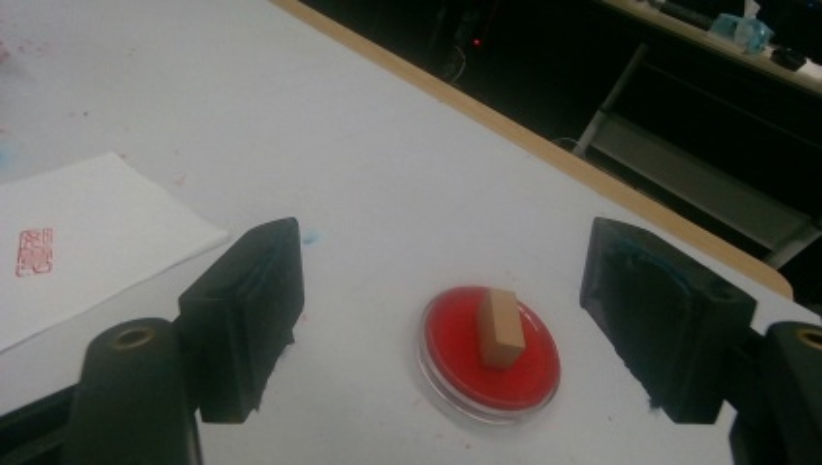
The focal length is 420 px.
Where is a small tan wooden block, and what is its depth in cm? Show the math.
Position in the image: (497, 314)
Edge pixels: (496, 288), (504, 367)
Span in pixels = √((504 - 496)² + (367 - 288)²) = 79 px
Actual span ≈ 4.0 cm
Distance = focal length × actual span / span in pixels = 420 × 4.0 / 79 = 21.3 cm
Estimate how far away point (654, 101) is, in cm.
138.5
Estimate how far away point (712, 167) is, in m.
1.362
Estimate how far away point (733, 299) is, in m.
0.066
